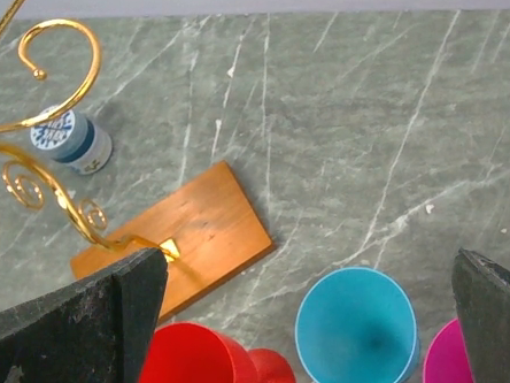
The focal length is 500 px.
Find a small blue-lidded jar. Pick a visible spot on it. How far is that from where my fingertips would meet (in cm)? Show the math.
Where the fingertips would meet: at (307, 261), depth ≈ 14.9 cm
Small blue-lidded jar: at (69, 138), depth ≈ 56.3 cm
Ahead = object depth − fingertip depth = 56.3 − 14.9 = 41.4 cm
Right of the fingertips ≈ -28.7 cm
Down from the fingertips ≈ -8.7 cm
Distance = √(ahead² + right² + down²) = √(41.4² + (-28.7)² + (-8.7)²) = 51.1 cm
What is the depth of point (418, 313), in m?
0.484
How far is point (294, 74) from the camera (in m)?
0.610
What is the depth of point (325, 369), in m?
0.347
